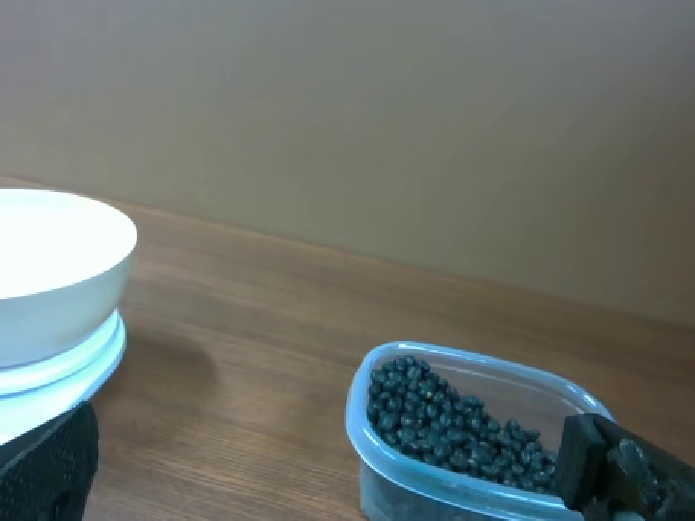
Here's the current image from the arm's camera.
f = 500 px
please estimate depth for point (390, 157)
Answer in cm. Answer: I'd say 59.0 centimeters.
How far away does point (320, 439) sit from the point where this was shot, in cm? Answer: 34.7 centimeters, roughly.
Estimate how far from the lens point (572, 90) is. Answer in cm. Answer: It's 53.2 centimeters away.
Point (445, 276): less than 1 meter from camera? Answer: yes
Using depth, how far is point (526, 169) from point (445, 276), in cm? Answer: approx 15.9 centimeters
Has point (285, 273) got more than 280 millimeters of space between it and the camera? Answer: yes
